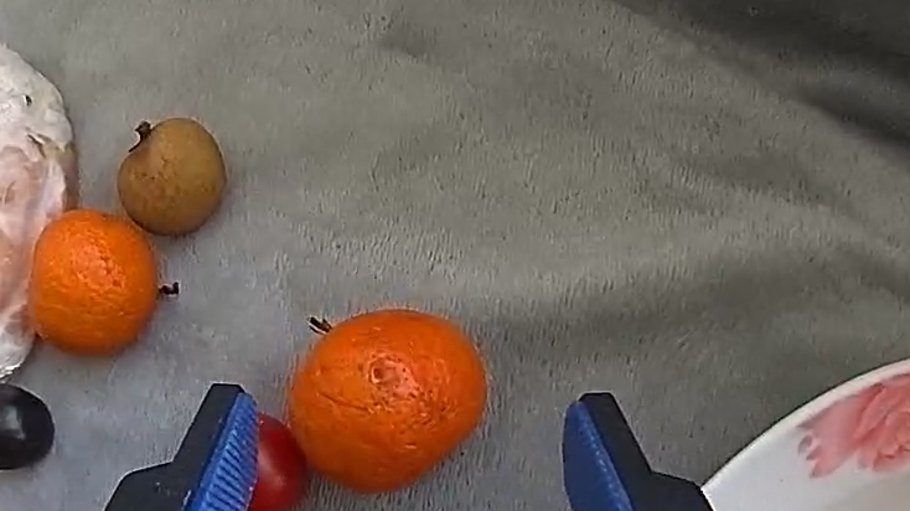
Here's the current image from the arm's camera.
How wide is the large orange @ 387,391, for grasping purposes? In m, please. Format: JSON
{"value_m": 0.040}
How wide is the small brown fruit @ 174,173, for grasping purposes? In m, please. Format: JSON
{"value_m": 0.027}
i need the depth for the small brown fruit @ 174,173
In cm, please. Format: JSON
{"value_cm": 18.0}
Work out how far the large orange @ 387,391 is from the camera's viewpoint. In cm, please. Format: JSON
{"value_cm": 13.9}
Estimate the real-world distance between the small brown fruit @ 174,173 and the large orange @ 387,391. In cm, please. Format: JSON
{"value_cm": 7.9}
